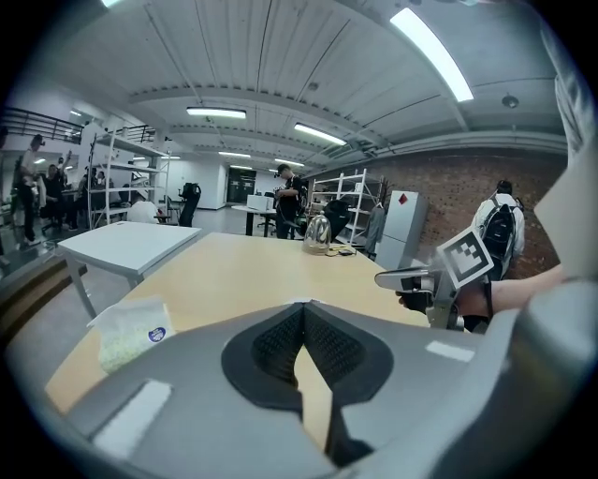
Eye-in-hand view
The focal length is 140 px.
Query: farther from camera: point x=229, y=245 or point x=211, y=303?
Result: point x=229, y=245
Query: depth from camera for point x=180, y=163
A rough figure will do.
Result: 4.1 m
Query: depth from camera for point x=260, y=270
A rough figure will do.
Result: 0.5 m
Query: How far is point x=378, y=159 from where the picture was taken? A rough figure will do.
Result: 3.1 m
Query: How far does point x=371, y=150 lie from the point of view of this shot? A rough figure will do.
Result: 2.8 m
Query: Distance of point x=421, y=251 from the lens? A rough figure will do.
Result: 2.2 m
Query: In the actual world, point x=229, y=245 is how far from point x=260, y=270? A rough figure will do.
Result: 0.3 m
